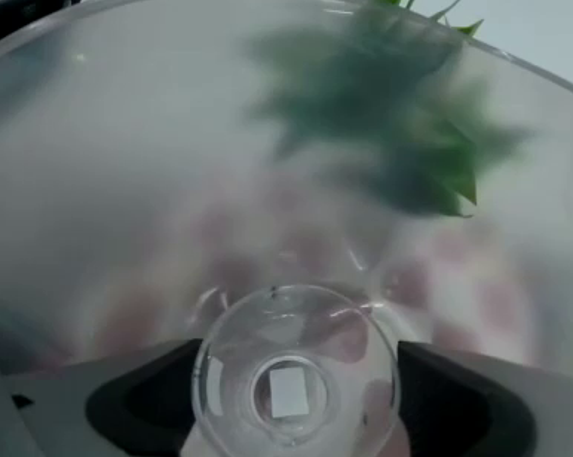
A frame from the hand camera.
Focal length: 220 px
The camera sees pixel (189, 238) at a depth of 189 mm.
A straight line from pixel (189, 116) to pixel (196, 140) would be 18 mm long.
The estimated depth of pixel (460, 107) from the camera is 134 mm.
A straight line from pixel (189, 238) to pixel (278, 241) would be 78 mm long.
